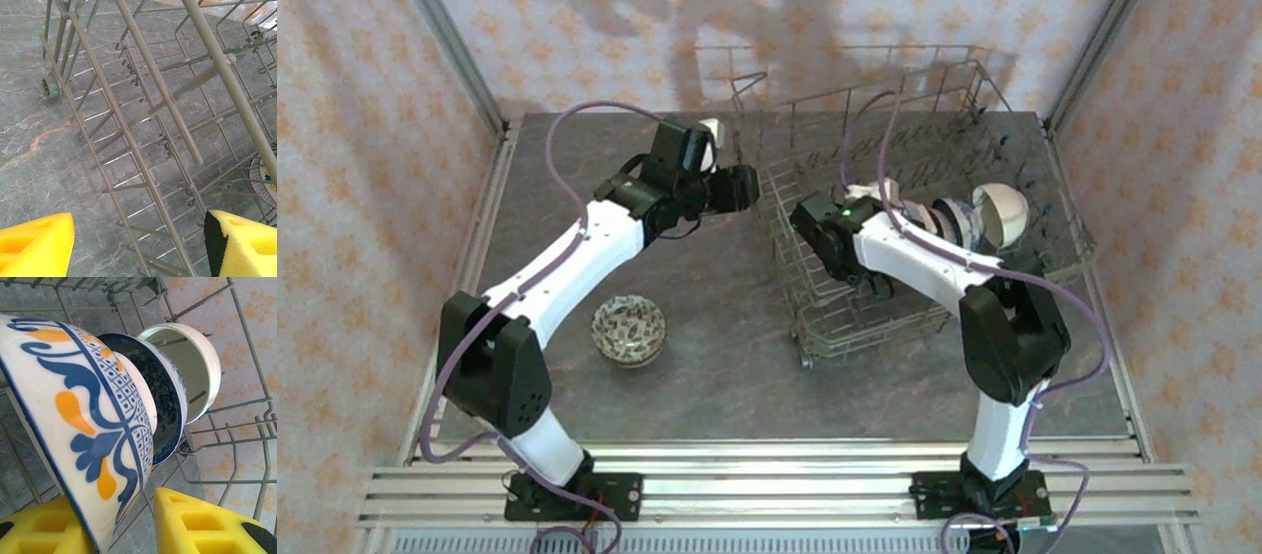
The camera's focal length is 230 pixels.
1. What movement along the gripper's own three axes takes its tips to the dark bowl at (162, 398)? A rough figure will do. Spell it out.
Right: one inch, up: one inch, forward: three inches
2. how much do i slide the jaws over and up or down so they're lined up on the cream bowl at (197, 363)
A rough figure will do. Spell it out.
Right: three inches, up: one inch
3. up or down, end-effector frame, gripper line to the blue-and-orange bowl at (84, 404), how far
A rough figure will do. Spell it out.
Up: two inches
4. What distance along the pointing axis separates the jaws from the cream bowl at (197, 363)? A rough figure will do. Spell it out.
Six inches
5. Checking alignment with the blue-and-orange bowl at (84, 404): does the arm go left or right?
Left
